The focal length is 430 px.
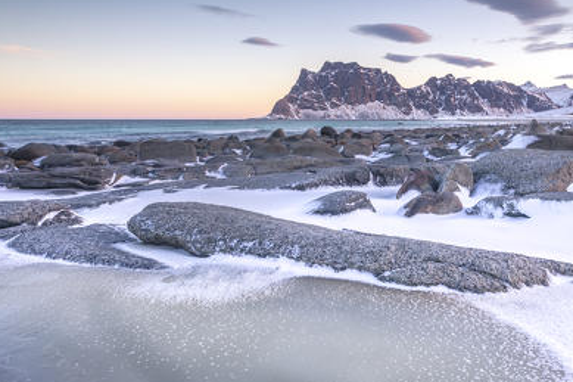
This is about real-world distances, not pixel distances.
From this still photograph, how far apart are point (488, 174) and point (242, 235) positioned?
18.2 feet

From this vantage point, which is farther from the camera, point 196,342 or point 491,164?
point 491,164

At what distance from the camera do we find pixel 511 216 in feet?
19.6

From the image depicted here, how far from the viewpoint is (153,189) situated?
1018cm

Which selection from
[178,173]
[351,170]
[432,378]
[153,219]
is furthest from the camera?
[178,173]

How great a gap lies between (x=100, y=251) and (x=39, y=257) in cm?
71

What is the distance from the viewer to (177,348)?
2945 mm

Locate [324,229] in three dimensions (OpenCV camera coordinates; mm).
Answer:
(477, 470, 5136)

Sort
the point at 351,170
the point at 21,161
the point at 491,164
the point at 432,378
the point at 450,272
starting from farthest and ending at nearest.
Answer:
the point at 21,161 > the point at 351,170 > the point at 491,164 > the point at 450,272 > the point at 432,378

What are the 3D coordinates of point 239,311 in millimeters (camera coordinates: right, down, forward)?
(-370, 982, 3476)

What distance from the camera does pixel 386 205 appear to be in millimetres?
7535

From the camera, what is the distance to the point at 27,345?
3110mm

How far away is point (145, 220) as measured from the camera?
5.53 metres

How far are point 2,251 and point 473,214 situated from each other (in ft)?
20.9

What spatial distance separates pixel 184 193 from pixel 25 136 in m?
39.1

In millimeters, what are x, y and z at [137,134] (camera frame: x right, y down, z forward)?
(-14297, -5362, 44538)

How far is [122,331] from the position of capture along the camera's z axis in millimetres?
3270

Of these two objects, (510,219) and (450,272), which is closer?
(450,272)

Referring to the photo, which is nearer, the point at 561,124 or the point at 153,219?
the point at 153,219

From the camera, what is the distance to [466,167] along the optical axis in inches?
325

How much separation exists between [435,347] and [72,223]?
622 cm

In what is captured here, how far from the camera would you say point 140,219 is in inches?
220

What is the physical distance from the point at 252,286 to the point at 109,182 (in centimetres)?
987
